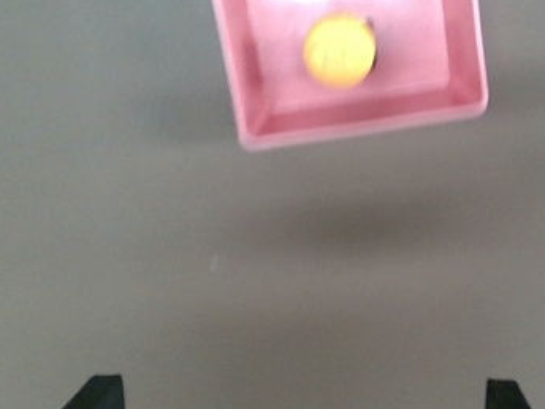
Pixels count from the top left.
Q1. Does the yellow button near 338,51 measure less than 0.092 m from side to side? Write 1 for yes and 0 for no.
A1. 1

Q2. What's the distance from my viewpoint to the yellow button near 338,51? I need it in metres. Digits only.
A2. 0.326

